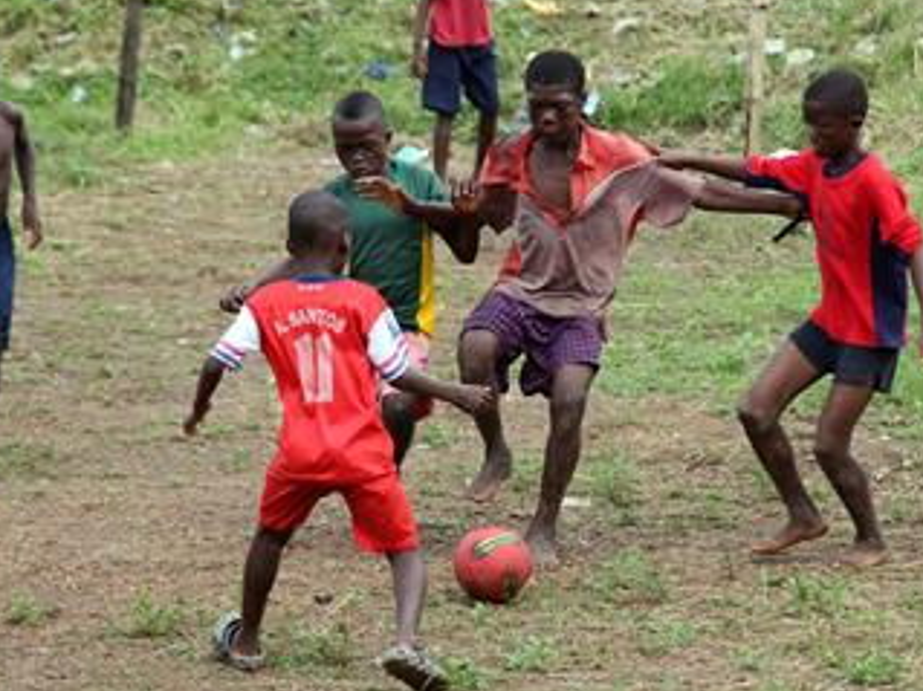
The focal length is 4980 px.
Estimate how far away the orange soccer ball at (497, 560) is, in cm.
1394.5
